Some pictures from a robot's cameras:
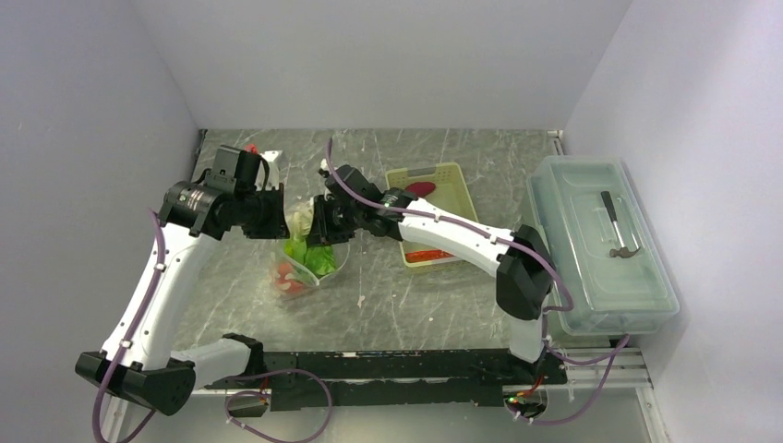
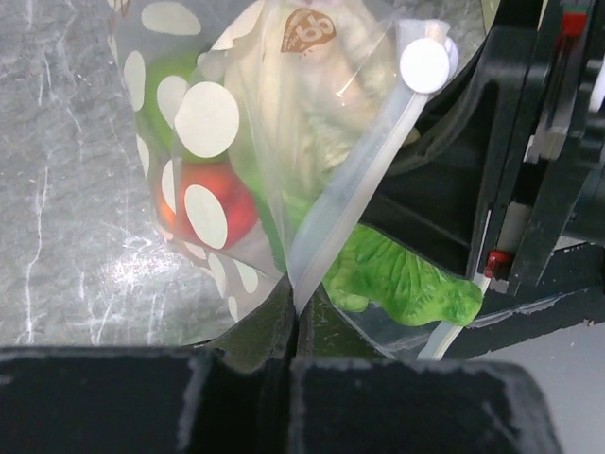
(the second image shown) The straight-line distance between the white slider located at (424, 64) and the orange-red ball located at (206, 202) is 10.5 centimeters.
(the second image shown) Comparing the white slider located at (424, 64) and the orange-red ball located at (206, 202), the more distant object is the orange-red ball.
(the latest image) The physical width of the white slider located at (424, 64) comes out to 1.5 centimeters.
